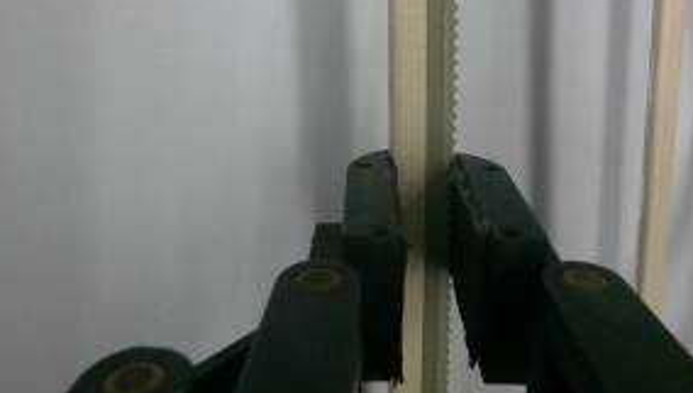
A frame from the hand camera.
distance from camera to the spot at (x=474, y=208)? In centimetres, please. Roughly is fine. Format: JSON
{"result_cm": 8}
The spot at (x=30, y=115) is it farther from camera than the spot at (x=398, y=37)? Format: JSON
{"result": true}
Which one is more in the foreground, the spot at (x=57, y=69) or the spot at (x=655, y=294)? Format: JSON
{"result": "spot at (x=57, y=69)"}
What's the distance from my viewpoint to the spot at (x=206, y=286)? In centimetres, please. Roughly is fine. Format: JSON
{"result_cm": 13}
